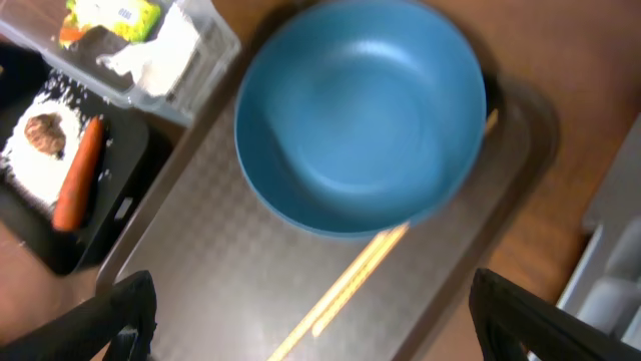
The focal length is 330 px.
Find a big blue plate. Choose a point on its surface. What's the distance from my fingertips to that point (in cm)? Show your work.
Where the fingertips would meet: at (316, 298), depth ≈ 9.5 cm
Big blue plate: at (362, 103), depth ≈ 30.4 cm
Ahead = object depth − fingertip depth = 30.4 − 9.5 = 20.9 cm
Right of the fingertips ≈ 4.2 cm
Down from the fingertips ≈ -10.5 cm
Distance = √(ahead² + right² + down²) = √(20.9² + 4.2² + (-10.5)²) = 23.8 cm
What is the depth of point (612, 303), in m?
0.179
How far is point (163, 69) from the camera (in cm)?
36.5
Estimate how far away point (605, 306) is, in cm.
18.1
